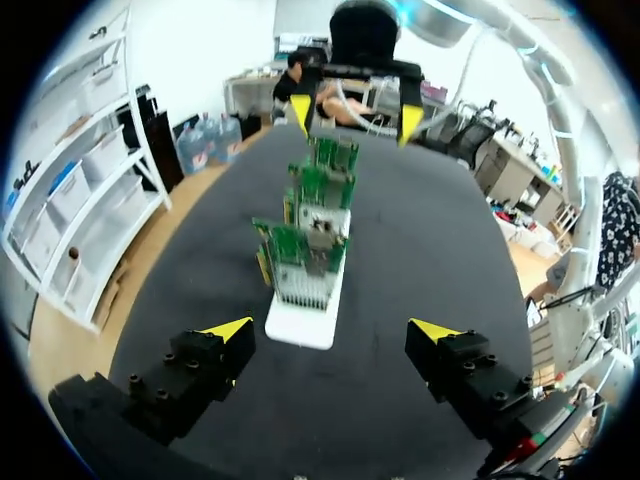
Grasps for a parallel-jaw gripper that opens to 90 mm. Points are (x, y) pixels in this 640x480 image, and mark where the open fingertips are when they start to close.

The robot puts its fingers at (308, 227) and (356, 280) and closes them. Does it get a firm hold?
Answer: Yes

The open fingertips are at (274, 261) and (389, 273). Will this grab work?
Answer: No

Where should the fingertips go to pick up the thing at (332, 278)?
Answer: [[244, 246], [355, 260]]

